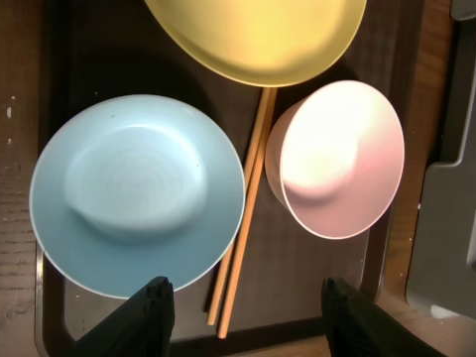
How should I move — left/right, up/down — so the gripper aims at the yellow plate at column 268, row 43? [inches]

Right: 0.7 in; up: 2.3 in.

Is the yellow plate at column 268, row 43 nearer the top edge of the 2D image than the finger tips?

Yes.

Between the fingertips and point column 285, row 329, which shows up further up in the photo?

The fingertips.

